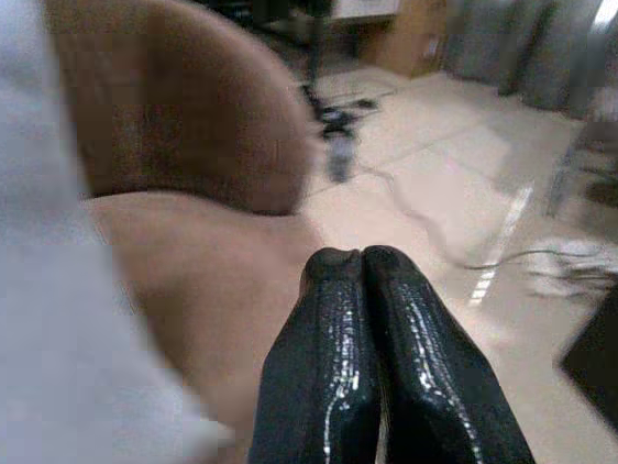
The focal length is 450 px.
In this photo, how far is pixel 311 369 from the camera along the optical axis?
61 millimetres

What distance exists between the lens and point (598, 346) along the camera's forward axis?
94.6cm

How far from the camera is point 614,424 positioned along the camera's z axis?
0.94 m

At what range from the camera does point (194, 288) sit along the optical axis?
2.108 feet

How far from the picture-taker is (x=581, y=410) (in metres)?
0.98

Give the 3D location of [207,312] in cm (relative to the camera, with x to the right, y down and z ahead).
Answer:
(-13.9, 11.1, 61.5)

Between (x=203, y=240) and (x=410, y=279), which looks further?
(x=203, y=240)

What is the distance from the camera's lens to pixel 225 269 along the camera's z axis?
0.68 metres

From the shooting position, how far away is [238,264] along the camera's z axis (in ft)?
2.28

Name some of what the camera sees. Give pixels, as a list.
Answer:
- sofa [179, 108]

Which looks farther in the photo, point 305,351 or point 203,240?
point 203,240

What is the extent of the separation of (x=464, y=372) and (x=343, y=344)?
0.057ft

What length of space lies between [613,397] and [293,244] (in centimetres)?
76.4

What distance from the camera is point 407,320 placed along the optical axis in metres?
0.07

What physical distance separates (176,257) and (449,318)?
2.167ft

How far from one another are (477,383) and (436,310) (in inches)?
0.51

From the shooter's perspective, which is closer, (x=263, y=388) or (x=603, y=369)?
(x=263, y=388)

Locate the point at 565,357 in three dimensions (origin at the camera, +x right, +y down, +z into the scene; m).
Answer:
(0.608, 0.299, 1.039)
